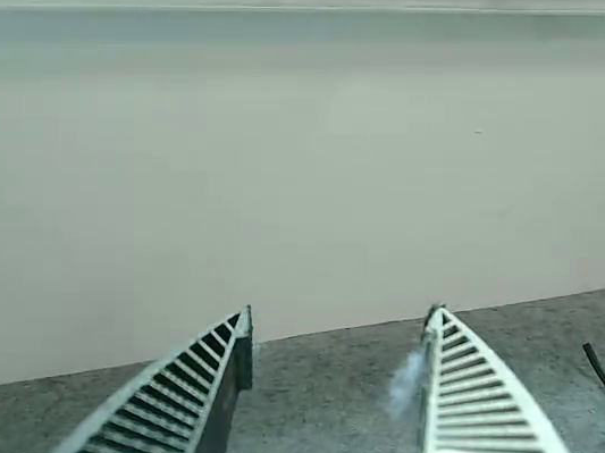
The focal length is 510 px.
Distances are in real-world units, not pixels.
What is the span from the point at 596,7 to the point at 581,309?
0.239 m

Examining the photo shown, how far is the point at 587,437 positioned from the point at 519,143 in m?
0.214

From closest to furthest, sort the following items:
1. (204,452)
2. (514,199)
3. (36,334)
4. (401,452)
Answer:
(204,452)
(401,452)
(36,334)
(514,199)

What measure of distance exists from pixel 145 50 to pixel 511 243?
322 mm

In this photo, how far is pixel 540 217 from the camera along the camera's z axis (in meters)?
0.439

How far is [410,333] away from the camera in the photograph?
41.2 centimetres

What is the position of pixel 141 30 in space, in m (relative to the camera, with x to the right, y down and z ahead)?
(-0.095, -0.116, 0.303)

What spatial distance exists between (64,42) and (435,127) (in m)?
0.252

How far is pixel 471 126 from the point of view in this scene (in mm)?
390

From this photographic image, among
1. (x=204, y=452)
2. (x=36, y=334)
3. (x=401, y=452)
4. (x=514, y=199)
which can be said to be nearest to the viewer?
(x=204, y=452)

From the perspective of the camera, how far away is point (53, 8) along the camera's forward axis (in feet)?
0.924

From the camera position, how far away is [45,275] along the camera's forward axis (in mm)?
333

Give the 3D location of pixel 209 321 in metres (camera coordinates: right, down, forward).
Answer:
(-0.070, 0.072, 0.380)

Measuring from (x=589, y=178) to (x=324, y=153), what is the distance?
9.27 inches

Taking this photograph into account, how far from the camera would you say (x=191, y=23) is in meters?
0.309

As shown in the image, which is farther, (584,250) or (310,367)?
(584,250)

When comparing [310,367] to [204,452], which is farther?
[310,367]

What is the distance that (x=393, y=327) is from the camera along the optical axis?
0.420m

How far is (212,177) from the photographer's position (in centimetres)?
34.6

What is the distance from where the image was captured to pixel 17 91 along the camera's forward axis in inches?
11.62

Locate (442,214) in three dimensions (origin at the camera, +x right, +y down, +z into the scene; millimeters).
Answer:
(109, -10, 409)

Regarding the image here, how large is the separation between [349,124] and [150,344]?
0.214 m

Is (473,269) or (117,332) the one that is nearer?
(117,332)
